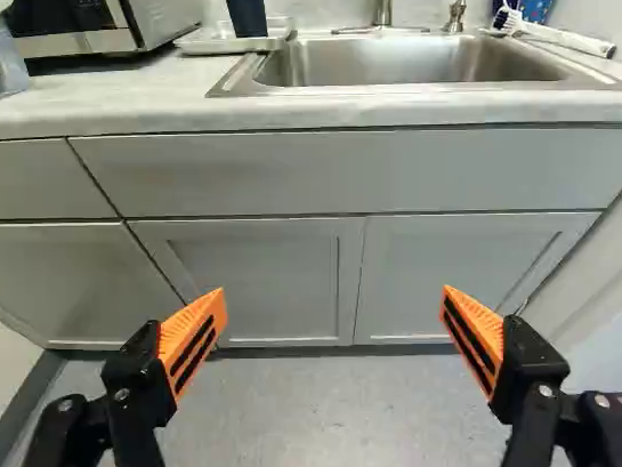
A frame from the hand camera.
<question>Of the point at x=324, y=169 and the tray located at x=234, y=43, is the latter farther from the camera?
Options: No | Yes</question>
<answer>Yes</answer>
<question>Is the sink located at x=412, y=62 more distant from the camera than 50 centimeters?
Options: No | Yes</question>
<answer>Yes</answer>
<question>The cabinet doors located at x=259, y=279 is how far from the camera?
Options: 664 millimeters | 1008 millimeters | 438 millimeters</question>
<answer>664 millimeters</answer>
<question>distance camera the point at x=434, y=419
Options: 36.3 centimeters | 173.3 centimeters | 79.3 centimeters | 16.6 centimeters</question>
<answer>79.3 centimeters</answer>
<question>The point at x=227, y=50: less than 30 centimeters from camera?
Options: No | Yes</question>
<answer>No</answer>
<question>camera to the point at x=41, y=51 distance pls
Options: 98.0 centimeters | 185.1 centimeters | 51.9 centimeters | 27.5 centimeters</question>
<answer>51.9 centimeters</answer>
